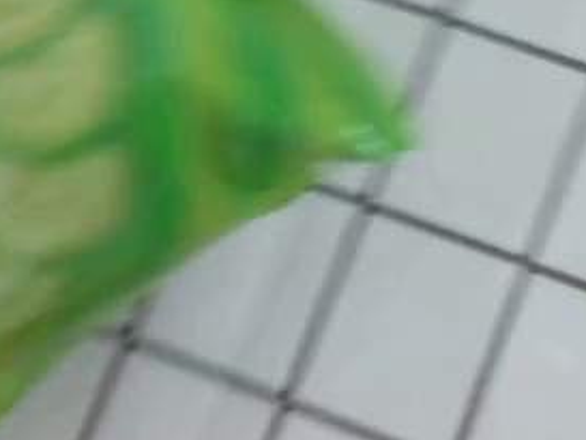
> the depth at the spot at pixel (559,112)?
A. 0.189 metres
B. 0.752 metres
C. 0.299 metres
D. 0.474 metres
C
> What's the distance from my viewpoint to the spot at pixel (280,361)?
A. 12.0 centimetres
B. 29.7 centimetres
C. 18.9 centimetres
B
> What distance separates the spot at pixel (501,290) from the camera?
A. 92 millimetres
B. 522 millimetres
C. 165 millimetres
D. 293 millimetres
D
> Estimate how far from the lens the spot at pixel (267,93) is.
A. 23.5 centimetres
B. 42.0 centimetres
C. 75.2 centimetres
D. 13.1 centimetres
A
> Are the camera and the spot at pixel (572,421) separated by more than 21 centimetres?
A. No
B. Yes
B
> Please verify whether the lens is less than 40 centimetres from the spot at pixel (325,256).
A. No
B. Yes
B
